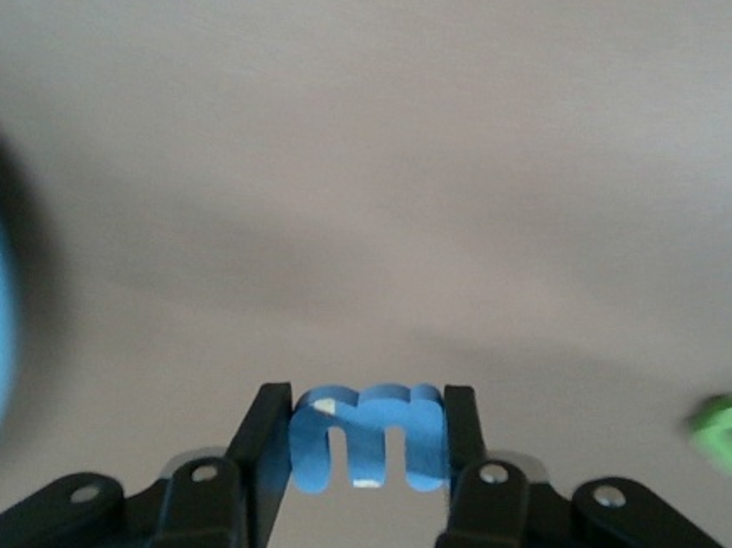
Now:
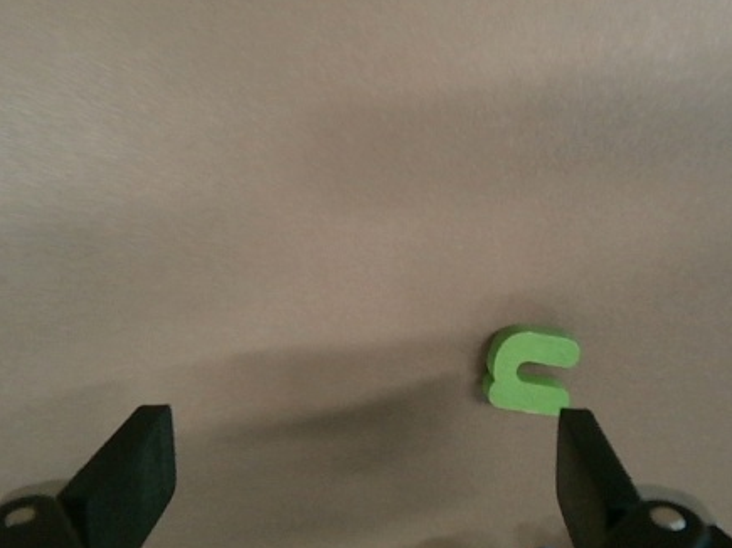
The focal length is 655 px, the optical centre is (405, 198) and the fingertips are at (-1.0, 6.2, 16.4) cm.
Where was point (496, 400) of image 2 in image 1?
[699, 441]
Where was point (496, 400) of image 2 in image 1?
[699, 441]
